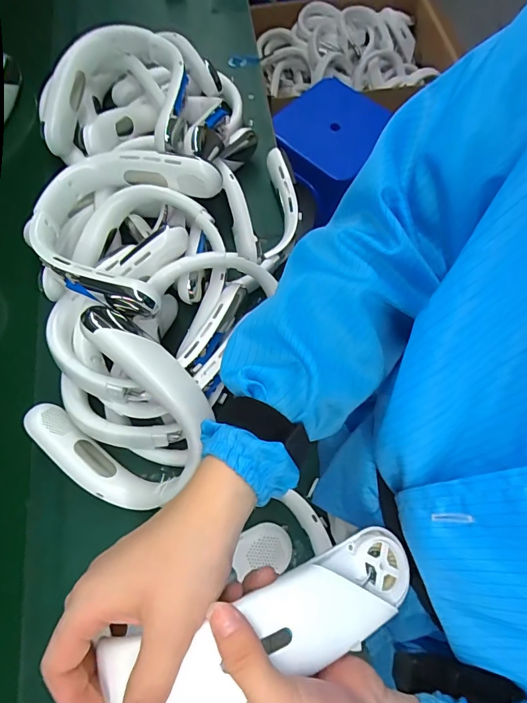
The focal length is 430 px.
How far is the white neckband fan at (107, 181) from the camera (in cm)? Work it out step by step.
Endpoints: (172, 155), (68, 278)
Actual size ≈ 18.8 cm
Apparent size = √((172 − 68)² + (278 − 155)²) = 161 px
Distance from the camera = focal length × actual size ÷ apparent size = 430 × 18.8 ÷ 161 = 50.2 cm
